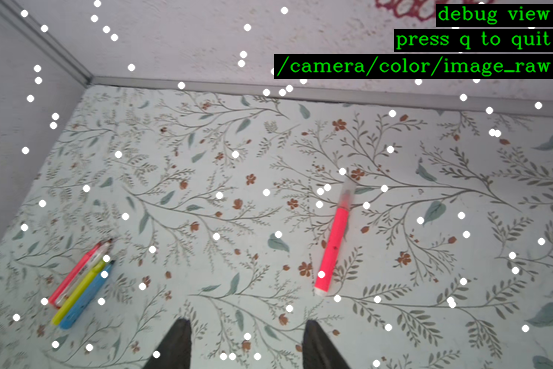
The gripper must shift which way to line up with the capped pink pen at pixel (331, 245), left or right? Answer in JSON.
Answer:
{"value": "right"}
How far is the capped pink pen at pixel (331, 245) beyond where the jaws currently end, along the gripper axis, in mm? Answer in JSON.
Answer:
{"value_mm": 170}
